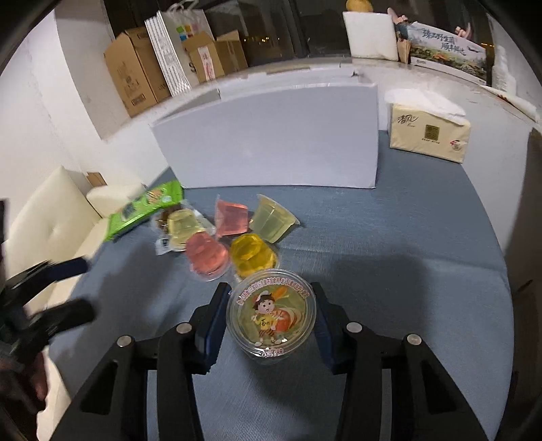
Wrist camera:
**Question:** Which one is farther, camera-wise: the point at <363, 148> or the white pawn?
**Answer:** Can't see any white pawn.

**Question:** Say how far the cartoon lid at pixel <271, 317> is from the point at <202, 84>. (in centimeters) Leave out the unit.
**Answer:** 72.1

